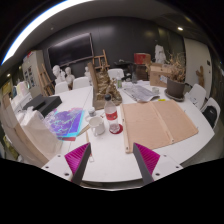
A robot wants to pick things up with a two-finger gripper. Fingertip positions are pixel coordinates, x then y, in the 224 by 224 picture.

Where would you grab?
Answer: [[104, 104], [112, 97]]

